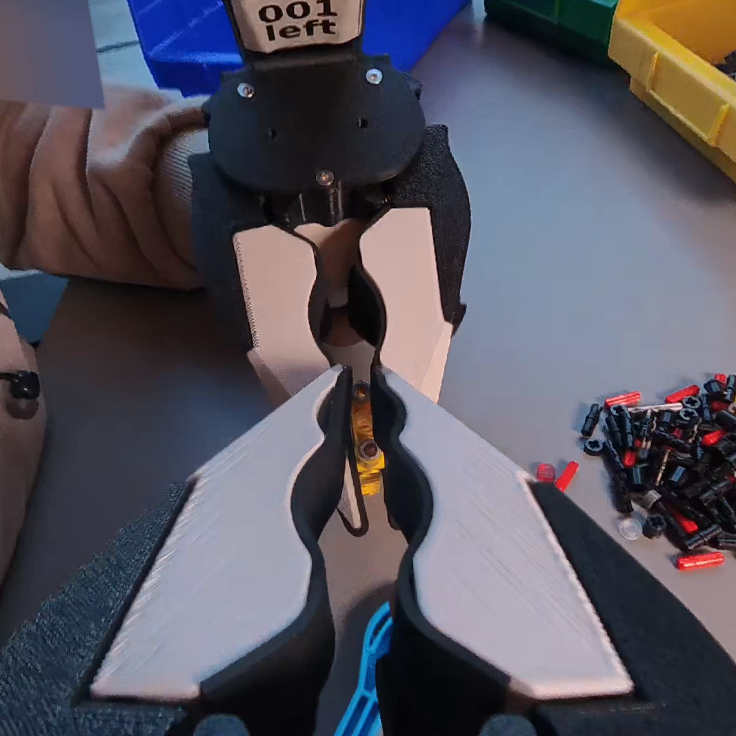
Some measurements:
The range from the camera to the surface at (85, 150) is 33.2 centimetres.
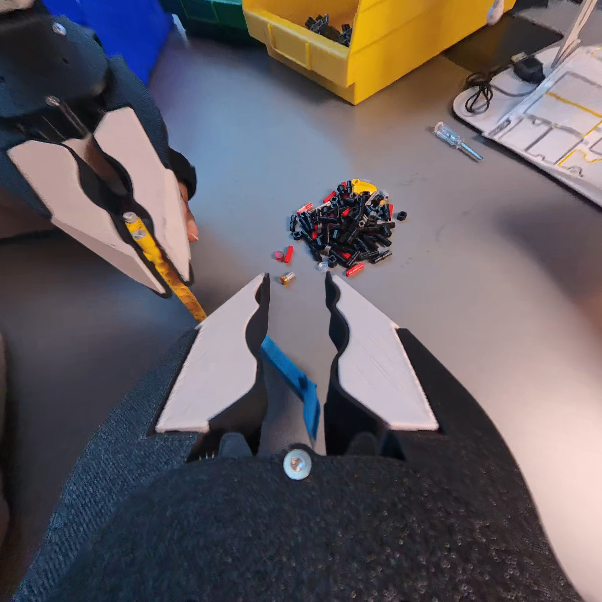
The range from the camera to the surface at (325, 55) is 25.7 centimetres.
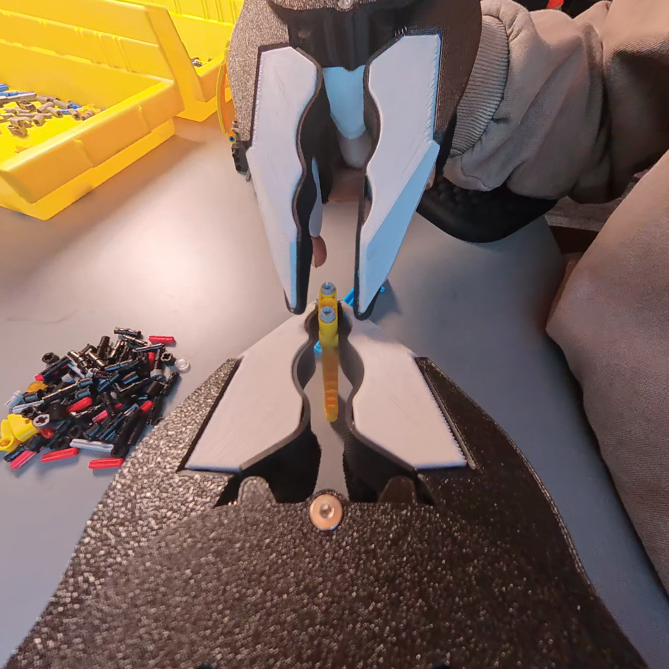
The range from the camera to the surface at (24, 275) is 21.9 centimetres.
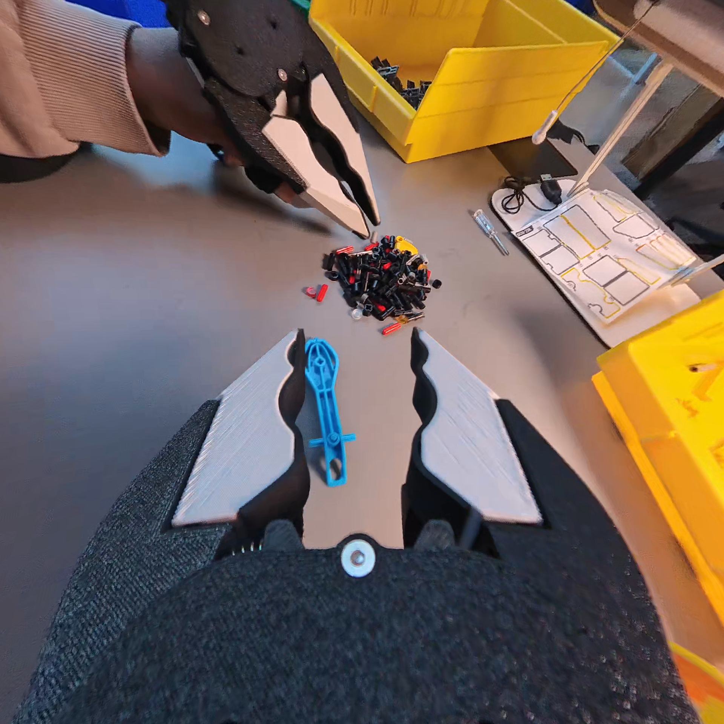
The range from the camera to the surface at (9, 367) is 17.8 centimetres.
